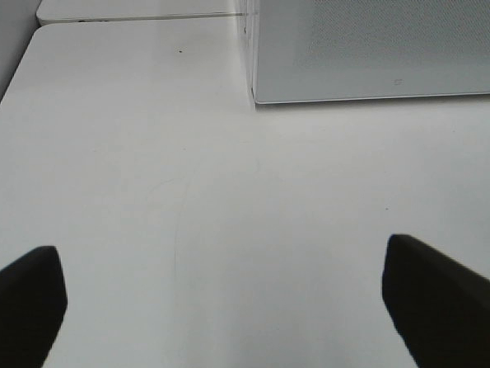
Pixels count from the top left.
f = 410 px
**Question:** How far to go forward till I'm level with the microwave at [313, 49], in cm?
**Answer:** around 38.8 centimetres

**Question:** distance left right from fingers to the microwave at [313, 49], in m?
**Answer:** right 0.107 metres

